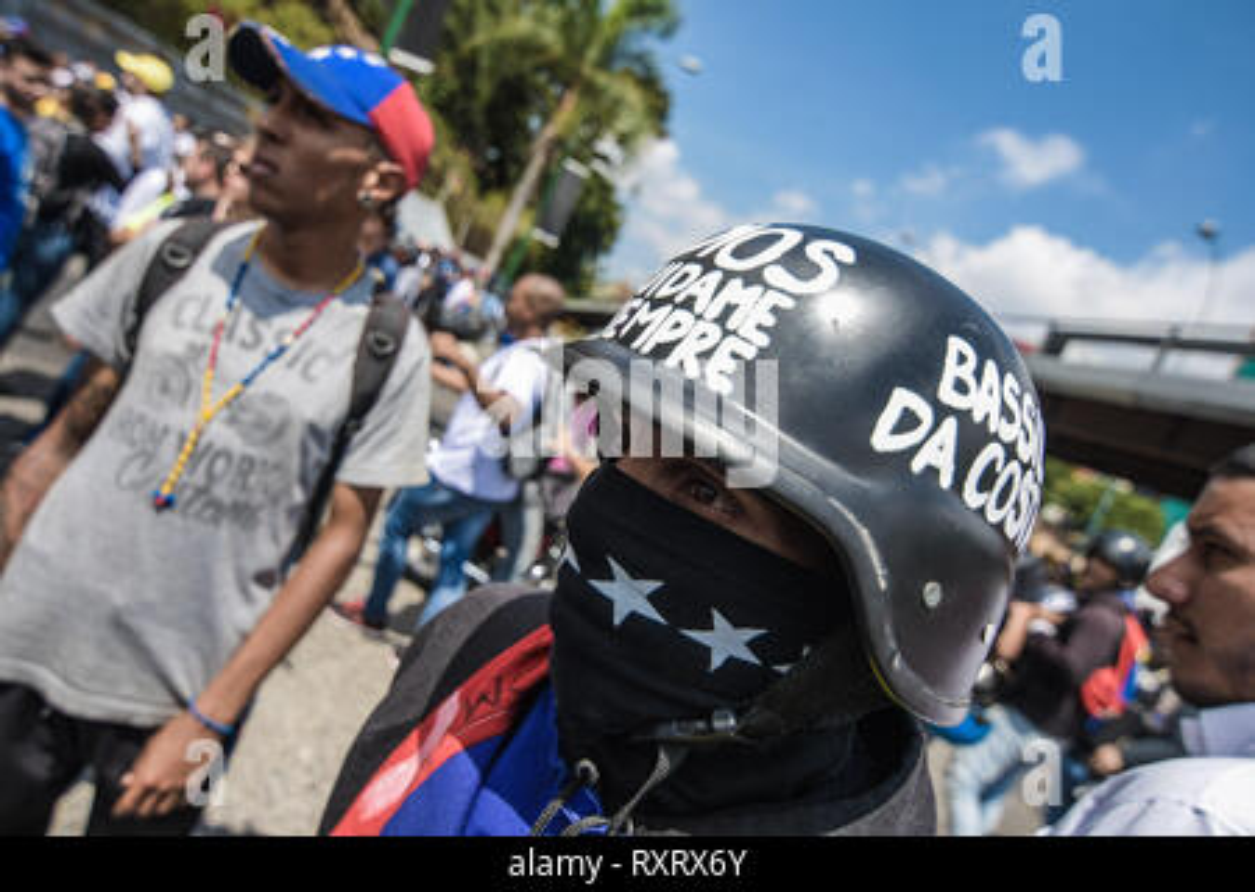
How wide is the black face mask, so I know how far to open the claw?
A. 17.9cm B. 63.6cm C. 33.7cm D. 120.0cm
A
Tell me the distance from the viewpoint to the black helmet near [852, 425].
A. 36.9cm B. 52.2cm C. 26.1cm D. 18.4cm
B
What's the camera depth reading for the black face mask?
A. 78.7cm B. 53.3cm C. 36.1cm D. 24.5cm
B
